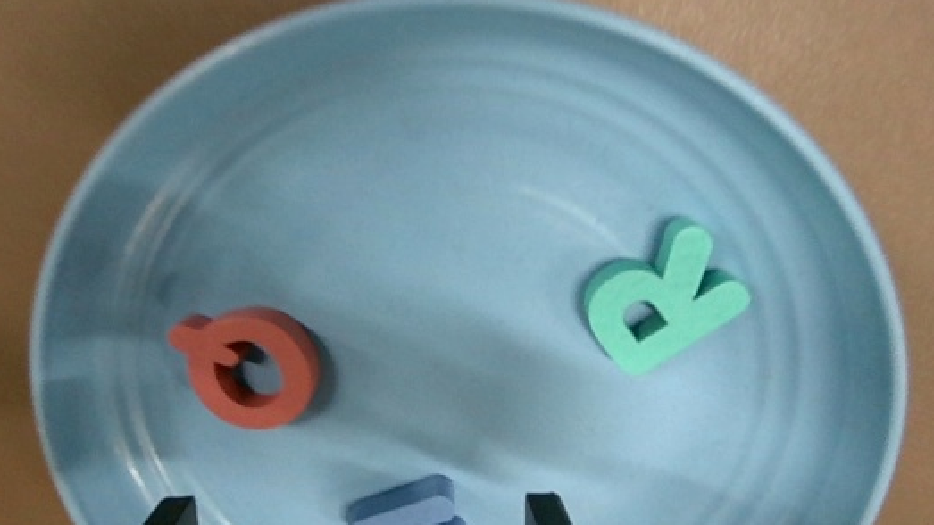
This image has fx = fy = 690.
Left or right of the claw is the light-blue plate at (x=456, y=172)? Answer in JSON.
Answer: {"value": "right"}
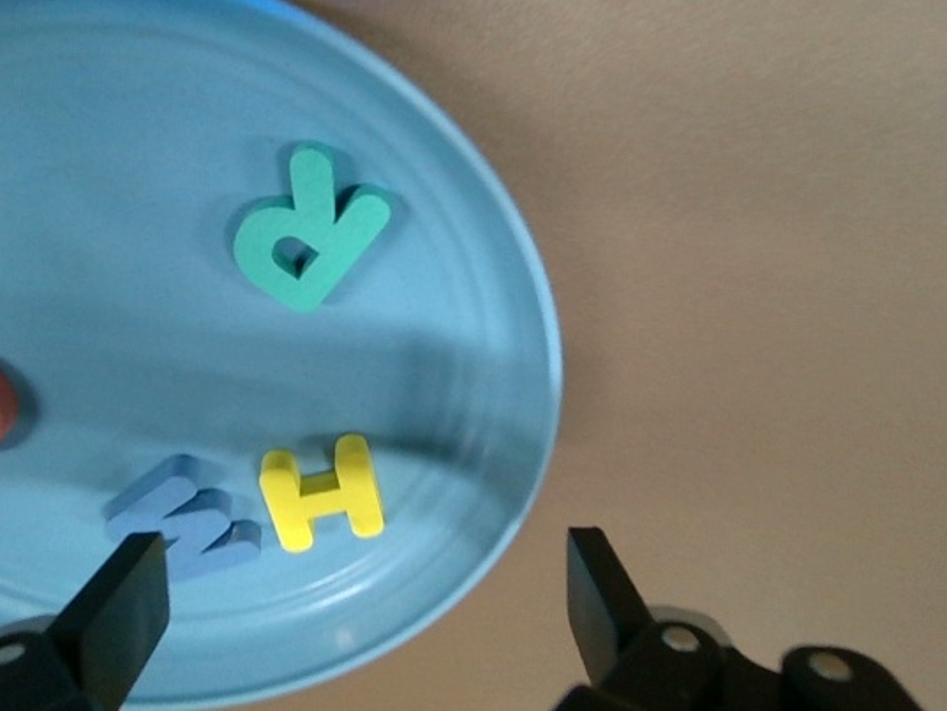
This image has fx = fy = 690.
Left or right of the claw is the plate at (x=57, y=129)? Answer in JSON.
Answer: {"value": "left"}
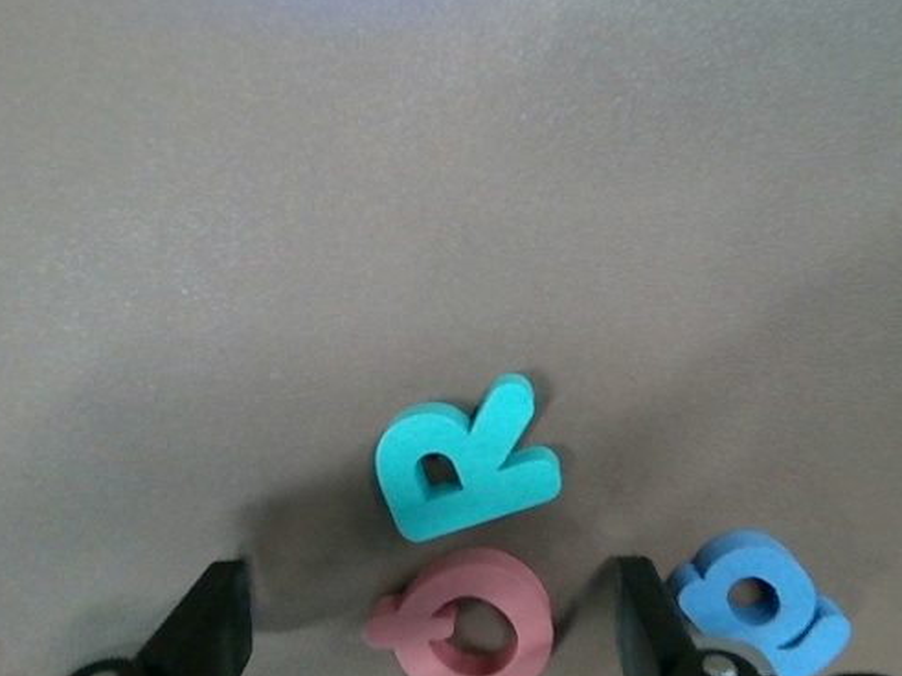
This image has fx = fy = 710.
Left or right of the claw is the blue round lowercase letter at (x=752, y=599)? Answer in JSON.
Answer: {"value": "right"}
